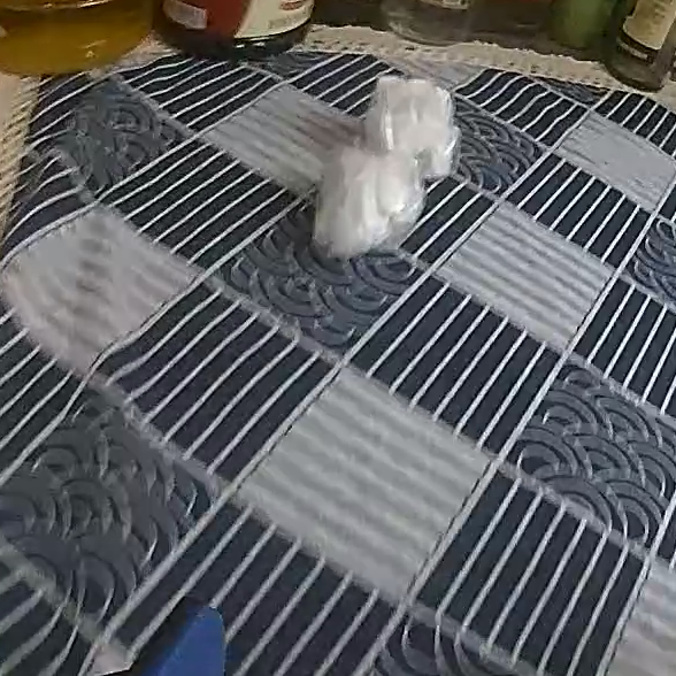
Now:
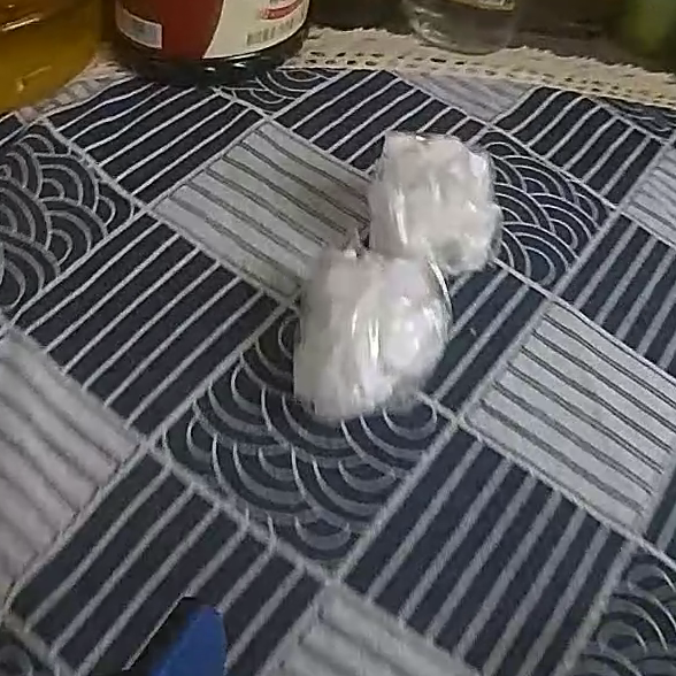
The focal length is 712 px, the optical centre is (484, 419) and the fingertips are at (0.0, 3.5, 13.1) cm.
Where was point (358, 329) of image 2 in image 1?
[362, 186]
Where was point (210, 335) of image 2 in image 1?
[248, 213]
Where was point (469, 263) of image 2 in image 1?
[438, 169]
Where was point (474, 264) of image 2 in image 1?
[441, 171]
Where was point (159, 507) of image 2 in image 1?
[211, 314]
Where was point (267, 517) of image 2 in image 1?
[293, 321]
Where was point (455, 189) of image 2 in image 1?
[428, 113]
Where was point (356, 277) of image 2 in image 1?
[360, 157]
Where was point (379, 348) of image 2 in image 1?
[377, 200]
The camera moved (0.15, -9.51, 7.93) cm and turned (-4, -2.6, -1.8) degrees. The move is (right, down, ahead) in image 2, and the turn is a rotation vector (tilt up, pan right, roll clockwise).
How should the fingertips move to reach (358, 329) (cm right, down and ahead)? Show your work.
Match in image 1: (362, 186)
Lens distortion: too large to triangulate
Depth ≈ 20.7 cm
Right of the camera = (x − centre x) × depth ÷ focal length = (358 − 484) × 20.7 ÷ 712 = -3.7 cm
Down from the camera = (y − centre y) × depth ÷ focal length = (329 − 419) × 20.7 ÷ 712 = -2.6 cm
From the fingertips = (right, down, depth) − fingertips = (-3.7, -2.6, 20.7) − (0.0, 3.5, 13.1) = (-3.7, -6.1, 7.6) cm
Between the fingers? no
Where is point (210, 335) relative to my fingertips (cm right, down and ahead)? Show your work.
Match in image 1: (248, 213)
Lens distortion: too large to triangulate
Depth ≈ 23.6 cm
Right of the camera ≈ -9.6 cm
Down from the camera ≈ -3.0 cm
From the fingertips = (right, down, depth) − fingertips = (-9.6, -3.0, 23.6) − (0.0, 3.5, 13.1) = (-9.6, -6.5, 10.5) cm
Between the fingers? no
